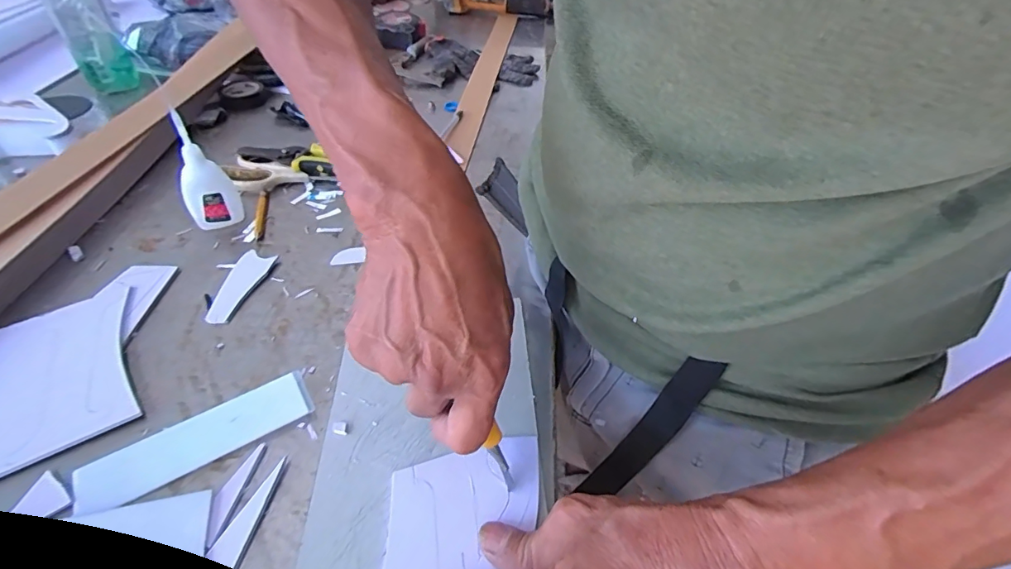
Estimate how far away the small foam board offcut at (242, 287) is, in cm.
41.4
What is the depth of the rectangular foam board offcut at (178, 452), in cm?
31.4
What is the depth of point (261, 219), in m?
0.482
